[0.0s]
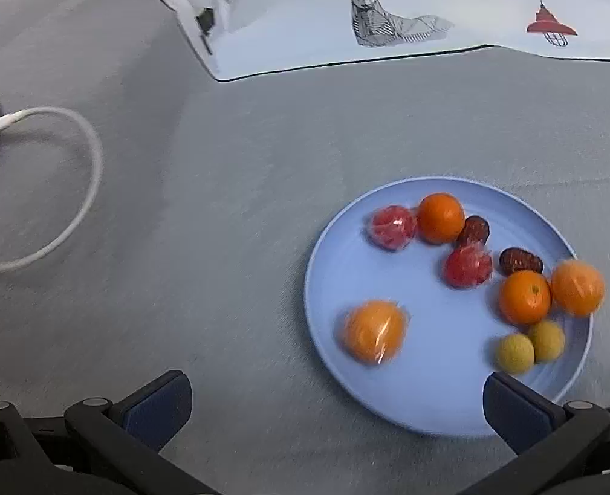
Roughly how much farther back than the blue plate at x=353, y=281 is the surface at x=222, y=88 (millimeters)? Roughly 157 mm.
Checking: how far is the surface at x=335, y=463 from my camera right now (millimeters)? Roughly 242 mm.
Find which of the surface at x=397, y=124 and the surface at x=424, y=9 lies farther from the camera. The surface at x=424, y=9.
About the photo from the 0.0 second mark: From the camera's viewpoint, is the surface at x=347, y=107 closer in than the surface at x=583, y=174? No.
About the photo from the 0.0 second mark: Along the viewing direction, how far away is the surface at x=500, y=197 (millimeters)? Roughly 318 mm.
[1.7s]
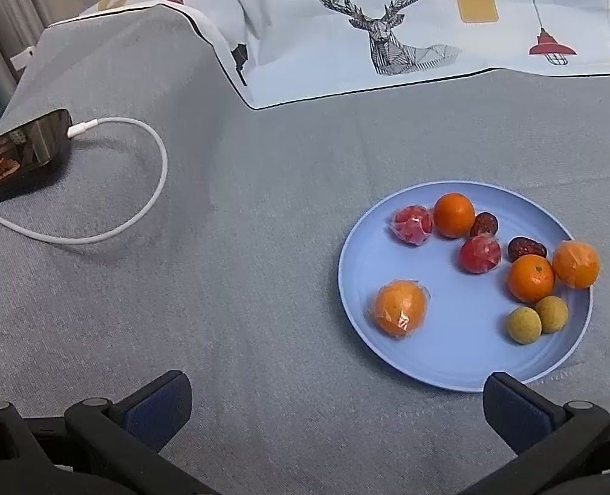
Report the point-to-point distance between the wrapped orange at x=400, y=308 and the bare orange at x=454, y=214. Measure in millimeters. Roughly 102 mm.
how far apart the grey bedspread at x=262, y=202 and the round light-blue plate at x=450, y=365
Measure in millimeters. Roughly 228 mm.
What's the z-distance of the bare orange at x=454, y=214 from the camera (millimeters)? Roughly 348 mm.
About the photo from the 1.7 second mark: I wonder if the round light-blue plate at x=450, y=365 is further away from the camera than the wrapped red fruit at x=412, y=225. No.
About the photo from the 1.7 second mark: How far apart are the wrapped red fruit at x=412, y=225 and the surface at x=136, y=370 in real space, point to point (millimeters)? Roughly 232 mm.
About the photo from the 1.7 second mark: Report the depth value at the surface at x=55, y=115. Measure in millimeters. Roughly 283 mm.
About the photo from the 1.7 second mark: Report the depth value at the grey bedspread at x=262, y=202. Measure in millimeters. Roughly 422 mm.
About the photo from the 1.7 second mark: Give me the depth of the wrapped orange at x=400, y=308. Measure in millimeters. Roughly 297 mm.
